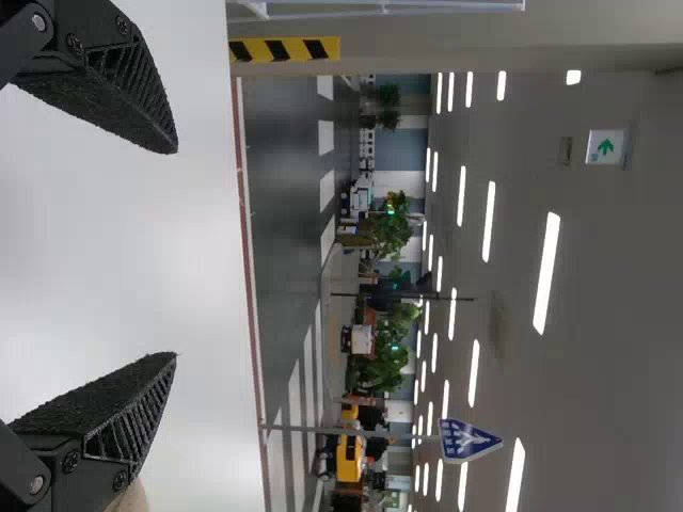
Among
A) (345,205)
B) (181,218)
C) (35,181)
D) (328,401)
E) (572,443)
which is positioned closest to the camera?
(35,181)

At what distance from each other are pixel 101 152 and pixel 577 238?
397.4 cm

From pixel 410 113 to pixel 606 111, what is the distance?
790.1cm

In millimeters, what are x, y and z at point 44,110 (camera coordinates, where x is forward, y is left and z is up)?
(267, 191, 91)

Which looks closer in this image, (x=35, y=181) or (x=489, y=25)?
(x=35, y=181)

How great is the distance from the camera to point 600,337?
323.1 cm

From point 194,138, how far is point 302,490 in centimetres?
613.3

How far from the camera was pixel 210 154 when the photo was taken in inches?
20.61

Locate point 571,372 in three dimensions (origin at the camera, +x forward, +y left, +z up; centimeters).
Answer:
(368.5, -204.4, -107.3)

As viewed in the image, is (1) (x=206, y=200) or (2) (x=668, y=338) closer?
(1) (x=206, y=200)

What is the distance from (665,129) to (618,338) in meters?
1.456

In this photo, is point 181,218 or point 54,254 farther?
point 181,218

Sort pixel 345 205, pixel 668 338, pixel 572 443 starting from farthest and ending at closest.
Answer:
pixel 345 205 > pixel 572 443 > pixel 668 338

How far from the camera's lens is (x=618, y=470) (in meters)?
3.027

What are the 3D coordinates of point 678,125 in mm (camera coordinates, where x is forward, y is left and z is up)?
(2404, -1955, 735)

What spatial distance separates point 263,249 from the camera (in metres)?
3.687

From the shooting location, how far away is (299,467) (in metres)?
5.434

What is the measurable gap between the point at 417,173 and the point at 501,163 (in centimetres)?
495.6

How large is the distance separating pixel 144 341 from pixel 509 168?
221.23 inches

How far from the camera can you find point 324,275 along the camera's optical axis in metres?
7.005

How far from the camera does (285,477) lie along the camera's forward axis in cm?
465.1

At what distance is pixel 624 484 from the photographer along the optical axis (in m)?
2.967

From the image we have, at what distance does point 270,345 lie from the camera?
4.016m
